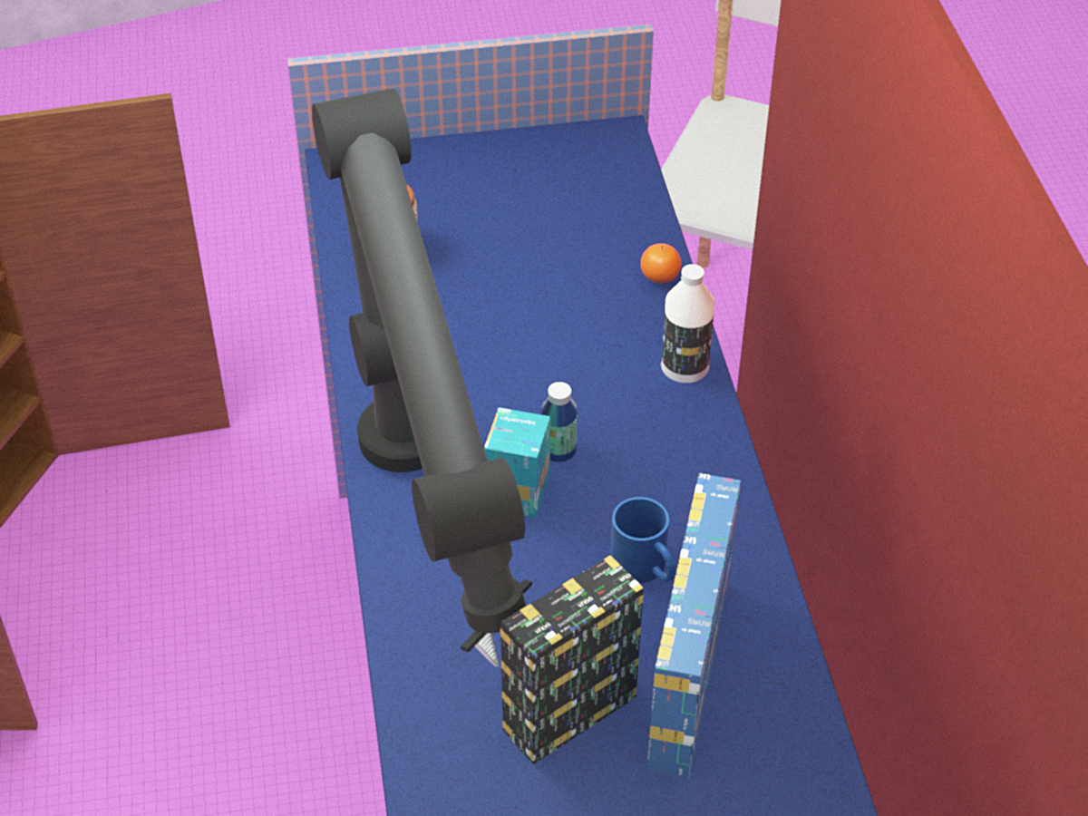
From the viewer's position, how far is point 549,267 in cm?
279.1

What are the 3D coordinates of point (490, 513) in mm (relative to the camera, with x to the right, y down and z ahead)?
(-58, 115, 1987)

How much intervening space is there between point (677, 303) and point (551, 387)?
226 millimetres

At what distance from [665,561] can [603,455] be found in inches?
10.22

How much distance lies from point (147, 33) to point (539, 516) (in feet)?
8.93

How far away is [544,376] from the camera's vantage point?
2629 millimetres

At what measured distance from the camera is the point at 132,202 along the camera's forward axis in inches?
129.36

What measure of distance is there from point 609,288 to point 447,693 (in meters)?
0.77

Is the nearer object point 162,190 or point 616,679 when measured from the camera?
point 616,679

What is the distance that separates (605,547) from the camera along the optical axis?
241.1cm

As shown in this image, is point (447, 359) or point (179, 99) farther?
point (179, 99)

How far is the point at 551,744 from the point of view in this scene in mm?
2177

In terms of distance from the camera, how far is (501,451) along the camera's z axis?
236.5 centimetres

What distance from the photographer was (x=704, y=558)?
7.006 ft

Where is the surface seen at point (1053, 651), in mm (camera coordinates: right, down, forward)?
(594, 284, 2132)

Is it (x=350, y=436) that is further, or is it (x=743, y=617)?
(x=350, y=436)

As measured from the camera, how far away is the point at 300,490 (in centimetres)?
363.2
